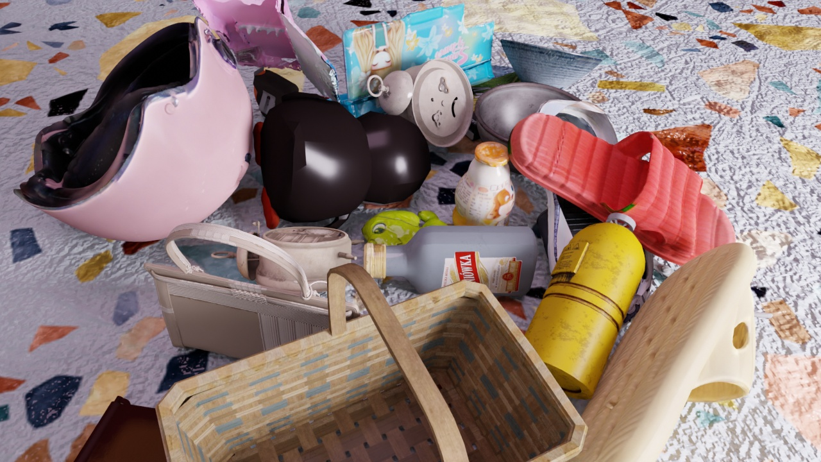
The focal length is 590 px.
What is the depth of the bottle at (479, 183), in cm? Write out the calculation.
Edges: (483, 142), (483, 225)
Real size across the line of sight ≈ 8.8 cm
Size in the image = 225 - 142 = 83 px
Depth = focal length * real size / size in the image = 590 * 8.8 / 83 = 62.6 cm
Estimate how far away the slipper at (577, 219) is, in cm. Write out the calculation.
Edges: (558, 99), (626, 322)
Real size across the line of sight ≈ 24.5 cm
Size in the image = sqrt((626 - 558)^2 + (322 - 99)^2) = 233 px
Depth = focal length * real size / size in the image = 590 * 24.5 / 233 = 62.0 cm
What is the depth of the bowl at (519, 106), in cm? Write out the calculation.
Edges: (482, 140), (564, 90)
Real size across the line of sight ≈ 11.9 cm
Size in the image = sqrt((564 - 482)^2 + (140 - 90)^2) = 96 px
Depth = focal length * real size / size in the image = 590 * 11.9 / 96 = 73.1 cm
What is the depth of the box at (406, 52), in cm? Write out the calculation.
Edges: (345, 73), (493, 33)
Real size across the line of sight ≈ 20.1 cm
Size in the image = sqrt((493 - 345)^2 + (73 - 33)^2) = 153 px
Depth = focal length * real size / size in the image = 590 * 20.1 / 153 = 77.5 cm
